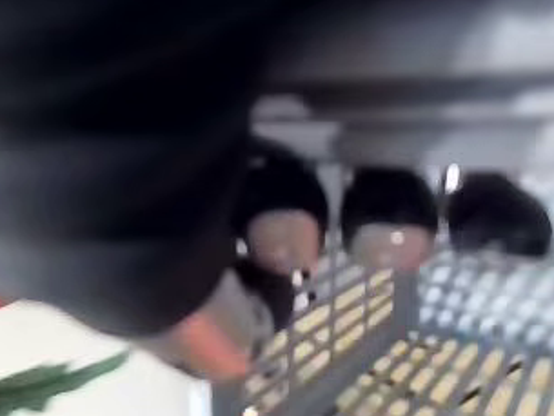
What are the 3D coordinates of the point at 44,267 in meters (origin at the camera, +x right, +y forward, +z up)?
(-0.027, 0.064, -0.007)

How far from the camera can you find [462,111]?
0.225ft

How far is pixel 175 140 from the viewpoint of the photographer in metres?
0.06

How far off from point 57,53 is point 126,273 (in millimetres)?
27

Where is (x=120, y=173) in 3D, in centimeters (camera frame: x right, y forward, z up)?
(-1.7, 5.9, 0.4)

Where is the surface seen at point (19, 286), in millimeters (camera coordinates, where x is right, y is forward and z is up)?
(-31, 67, -10)

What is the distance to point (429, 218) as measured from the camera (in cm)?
10.0

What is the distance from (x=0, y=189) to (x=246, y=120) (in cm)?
3.0

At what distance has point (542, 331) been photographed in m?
0.33

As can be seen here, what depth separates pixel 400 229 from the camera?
9.8 centimetres

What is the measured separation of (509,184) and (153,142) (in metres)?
0.08

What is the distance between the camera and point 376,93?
2.84 inches

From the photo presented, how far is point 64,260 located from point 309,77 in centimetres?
3.7

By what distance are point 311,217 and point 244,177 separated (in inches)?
0.68

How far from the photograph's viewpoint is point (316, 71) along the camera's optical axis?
7.0 cm

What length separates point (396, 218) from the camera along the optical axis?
9.8 cm

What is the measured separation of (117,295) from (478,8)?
0.05 m

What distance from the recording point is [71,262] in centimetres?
6.4
